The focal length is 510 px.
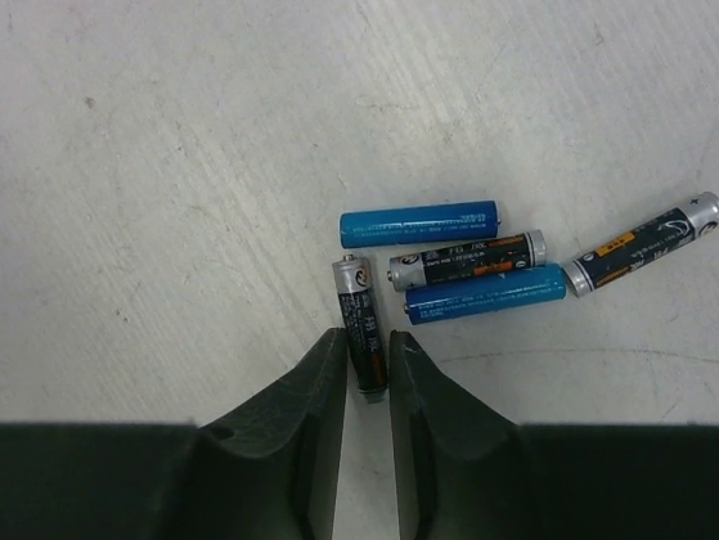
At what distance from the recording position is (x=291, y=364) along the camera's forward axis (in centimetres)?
15.7

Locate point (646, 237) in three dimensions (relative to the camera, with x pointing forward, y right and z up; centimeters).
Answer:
(12.9, 7.5, 0.9)

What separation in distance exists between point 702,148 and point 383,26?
0.302ft

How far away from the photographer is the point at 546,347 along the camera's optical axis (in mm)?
144

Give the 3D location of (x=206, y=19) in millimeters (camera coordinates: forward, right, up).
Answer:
(148, -44, 72)

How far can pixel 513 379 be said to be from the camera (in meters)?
0.15

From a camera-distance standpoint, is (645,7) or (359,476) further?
(359,476)

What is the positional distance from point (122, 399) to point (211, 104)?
9.9cm

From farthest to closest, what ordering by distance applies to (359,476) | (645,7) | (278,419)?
1. (359,476)
2. (645,7)
3. (278,419)

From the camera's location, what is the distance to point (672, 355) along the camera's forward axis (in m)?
0.14

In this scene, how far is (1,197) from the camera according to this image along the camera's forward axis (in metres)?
0.17

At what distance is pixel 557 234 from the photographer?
140 mm

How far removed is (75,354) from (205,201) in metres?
0.07

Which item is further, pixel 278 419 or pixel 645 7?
pixel 645 7

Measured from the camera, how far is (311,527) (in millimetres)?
65

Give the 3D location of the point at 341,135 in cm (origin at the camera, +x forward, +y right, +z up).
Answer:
(14.6, -0.5, 3.8)

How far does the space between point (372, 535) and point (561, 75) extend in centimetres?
14.8

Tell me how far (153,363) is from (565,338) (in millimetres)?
127

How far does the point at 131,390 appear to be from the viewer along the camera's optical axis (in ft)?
0.55

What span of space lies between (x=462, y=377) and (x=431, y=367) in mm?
43

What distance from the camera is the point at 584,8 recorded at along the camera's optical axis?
0.13 metres

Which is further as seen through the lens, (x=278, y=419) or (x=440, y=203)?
(x=440, y=203)

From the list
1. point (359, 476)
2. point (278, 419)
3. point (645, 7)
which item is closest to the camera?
point (278, 419)
